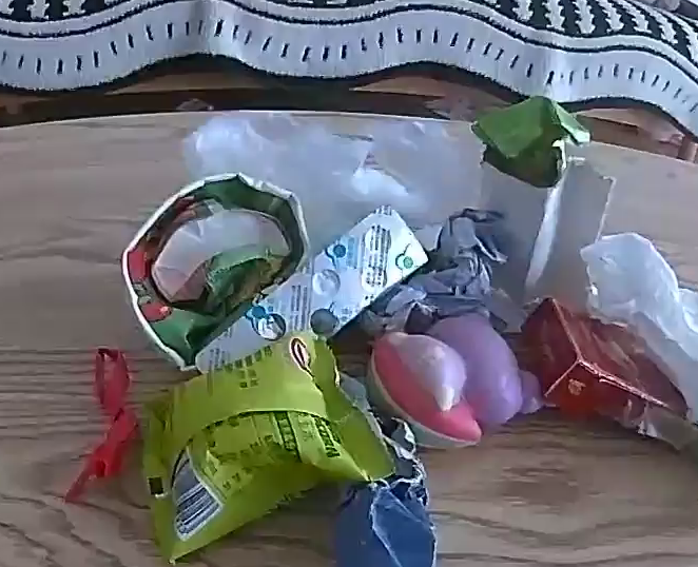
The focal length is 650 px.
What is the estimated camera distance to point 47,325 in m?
0.30

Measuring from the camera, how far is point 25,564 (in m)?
0.20

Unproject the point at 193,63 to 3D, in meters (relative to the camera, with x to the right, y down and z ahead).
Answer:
(-0.240, -0.369, 1.008)

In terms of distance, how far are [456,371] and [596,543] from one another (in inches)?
3.61

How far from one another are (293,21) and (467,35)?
0.29 m

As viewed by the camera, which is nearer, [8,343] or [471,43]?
[8,343]

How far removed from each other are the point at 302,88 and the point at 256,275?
2.800 feet

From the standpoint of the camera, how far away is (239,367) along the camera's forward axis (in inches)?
9.07

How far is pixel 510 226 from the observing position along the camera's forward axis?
0.966 ft

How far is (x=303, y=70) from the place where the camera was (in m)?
1.04

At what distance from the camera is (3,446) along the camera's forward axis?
240mm

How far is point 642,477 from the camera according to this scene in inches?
10.47

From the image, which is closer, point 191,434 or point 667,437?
point 191,434

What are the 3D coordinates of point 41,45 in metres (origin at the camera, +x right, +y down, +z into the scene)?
(-0.480, -0.414, 0.936)

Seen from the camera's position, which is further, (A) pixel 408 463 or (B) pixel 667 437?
(B) pixel 667 437

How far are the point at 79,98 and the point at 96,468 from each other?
943 mm

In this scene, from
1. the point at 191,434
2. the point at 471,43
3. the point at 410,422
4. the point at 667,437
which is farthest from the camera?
the point at 471,43

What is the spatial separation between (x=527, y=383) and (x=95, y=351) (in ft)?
0.65

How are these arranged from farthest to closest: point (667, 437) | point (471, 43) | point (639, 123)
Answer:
point (639, 123) → point (471, 43) → point (667, 437)

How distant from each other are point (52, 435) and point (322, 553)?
0.12 m

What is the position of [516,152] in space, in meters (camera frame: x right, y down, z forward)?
(0.074, -0.060, 0.278)

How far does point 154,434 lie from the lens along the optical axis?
231 mm

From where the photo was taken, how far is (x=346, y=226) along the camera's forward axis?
0.955 feet
